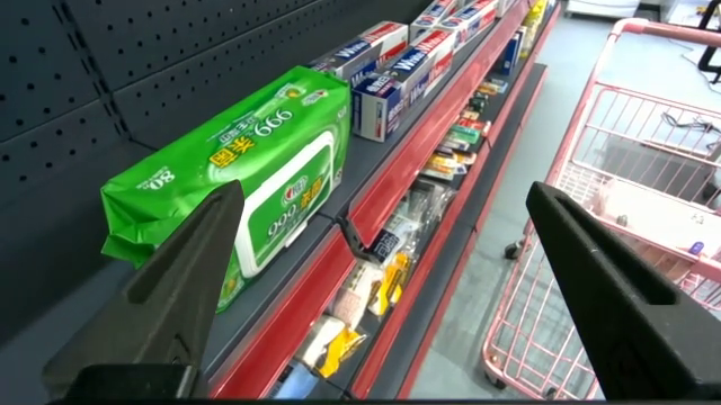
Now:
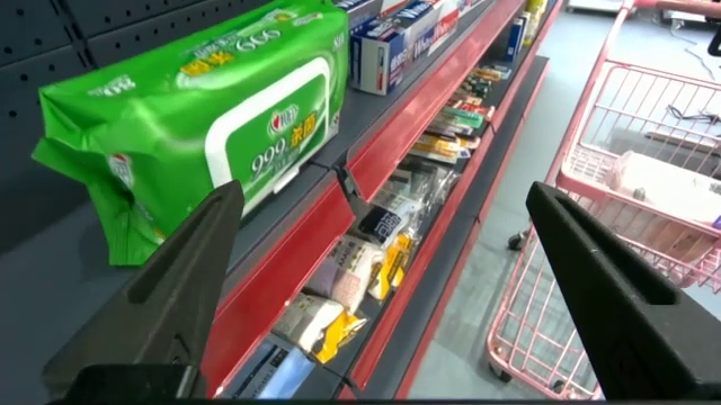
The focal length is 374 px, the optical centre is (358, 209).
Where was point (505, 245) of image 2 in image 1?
[501, 254]
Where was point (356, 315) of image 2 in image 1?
[357, 331]
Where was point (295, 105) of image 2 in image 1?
[305, 175]
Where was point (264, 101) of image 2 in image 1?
[279, 179]
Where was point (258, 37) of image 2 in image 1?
[273, 120]
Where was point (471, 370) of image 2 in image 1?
[467, 378]
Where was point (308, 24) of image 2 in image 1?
[315, 103]
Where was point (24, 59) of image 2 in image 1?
[59, 116]
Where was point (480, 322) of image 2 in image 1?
[476, 330]
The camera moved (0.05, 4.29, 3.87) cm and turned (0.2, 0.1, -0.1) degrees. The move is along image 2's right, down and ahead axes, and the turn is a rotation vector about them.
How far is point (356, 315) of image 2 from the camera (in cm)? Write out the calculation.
Match in image 1: (357, 331)
Lens distortion: small
Corrected for the turn = (357, 331) rotated by (-0.2, -0.1, 0.1) degrees = (356, 332)
Shift in y = 332 - 315 = 17 px
Pixels from centre = 332 - 209 = 123 px
Depth = (focal length · move down - pixels from centre · move ahead) / shift = (374 · 4.29 - 123 · 3.87) / 17 = (1604.46 - 476.01) / 17 = 1128.45 / 17 = 66.4 cm
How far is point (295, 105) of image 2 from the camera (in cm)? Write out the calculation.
Match in image 1: (305, 175)
Lens distortion: small
Corrected for the turn = (305, 175) rotated by (-0.2, -0.1, 0.1) degrees = (304, 176)
Shift in y = 176 - 105 = 71 px
Pixels from centre = 176 - 209 = -33 px
Depth = (focal length · move down - pixels from centre · move ahead) / shift = (374 · 4.29 - (-33) · 3.87) / 71 = (1604.46 - (-127.71)) / 71 = 1732.17 / 71 = 24.4 cm
